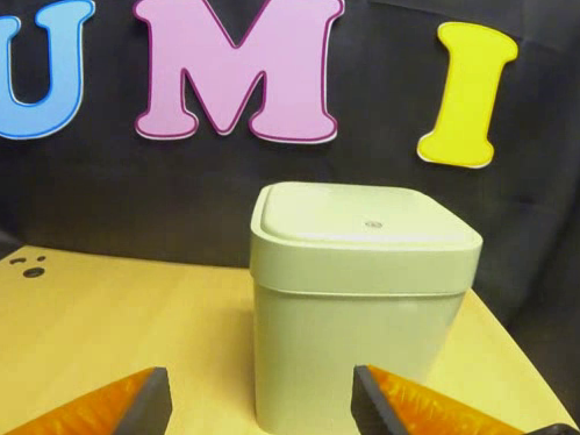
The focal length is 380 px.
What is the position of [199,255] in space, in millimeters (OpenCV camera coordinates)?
(-199, 95, 801)

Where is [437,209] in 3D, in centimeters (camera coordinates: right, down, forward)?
(15.7, -0.9, 37.2)

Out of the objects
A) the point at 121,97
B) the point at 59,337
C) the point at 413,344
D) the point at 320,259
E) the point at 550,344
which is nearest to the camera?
the point at 320,259

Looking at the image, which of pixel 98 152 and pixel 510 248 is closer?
pixel 98 152

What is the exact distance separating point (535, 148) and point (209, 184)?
657 mm

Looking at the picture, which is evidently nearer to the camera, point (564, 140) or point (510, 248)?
point (564, 140)

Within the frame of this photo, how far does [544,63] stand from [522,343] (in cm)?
71.8

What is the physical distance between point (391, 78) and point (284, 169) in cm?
26.5

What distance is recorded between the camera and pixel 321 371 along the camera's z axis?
32.5 centimetres

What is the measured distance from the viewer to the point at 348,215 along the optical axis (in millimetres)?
331

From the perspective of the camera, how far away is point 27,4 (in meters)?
0.47

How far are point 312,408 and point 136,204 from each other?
566 mm

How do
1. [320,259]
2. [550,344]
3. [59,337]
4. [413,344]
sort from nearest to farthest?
[320,259] → [413,344] → [59,337] → [550,344]

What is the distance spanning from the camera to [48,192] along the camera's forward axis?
0.69 meters

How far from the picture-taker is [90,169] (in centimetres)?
66.2

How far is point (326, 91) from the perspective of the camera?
0.59 meters

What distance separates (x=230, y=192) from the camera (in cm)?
69.3

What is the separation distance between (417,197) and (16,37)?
0.77 m

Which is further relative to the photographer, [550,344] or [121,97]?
[550,344]

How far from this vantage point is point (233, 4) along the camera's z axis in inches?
20.34

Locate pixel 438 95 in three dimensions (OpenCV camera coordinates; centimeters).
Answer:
(26.6, -24.0, 58.7)

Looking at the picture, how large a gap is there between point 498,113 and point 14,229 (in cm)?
114.3

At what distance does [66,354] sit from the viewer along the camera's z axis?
47.3cm
